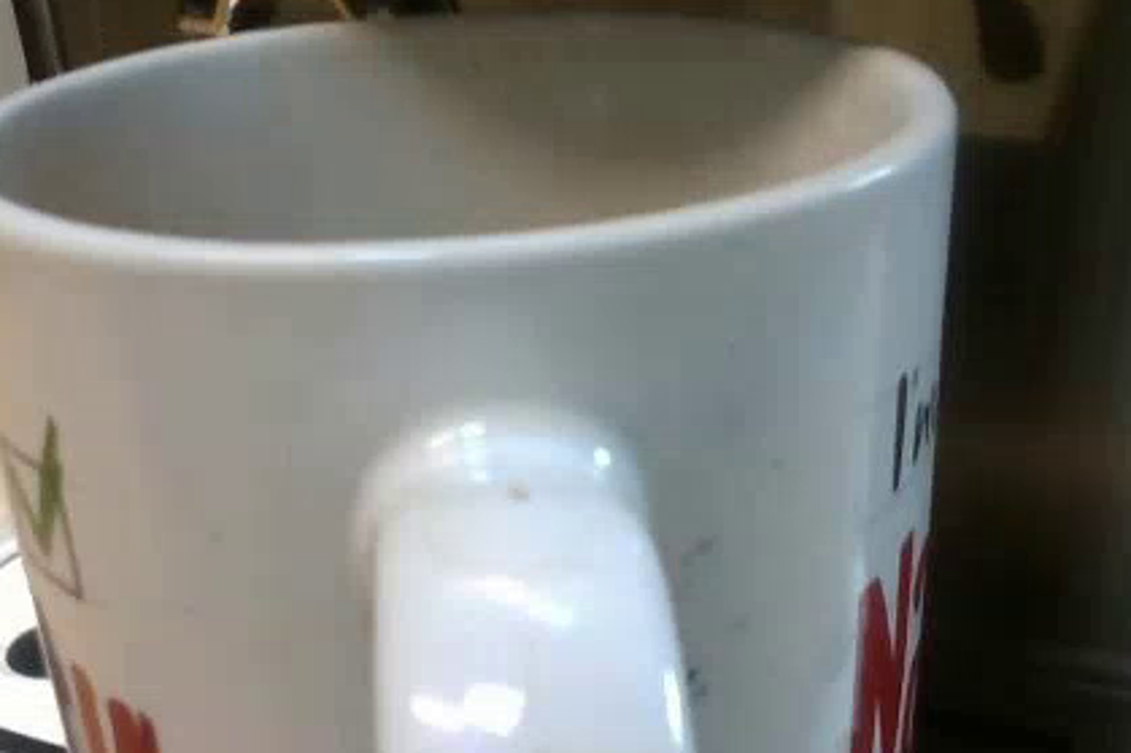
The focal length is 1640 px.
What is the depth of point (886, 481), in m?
0.141
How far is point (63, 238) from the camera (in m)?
0.115
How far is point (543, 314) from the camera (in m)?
0.114
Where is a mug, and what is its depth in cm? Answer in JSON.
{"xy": [462, 376], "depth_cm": 11.5}
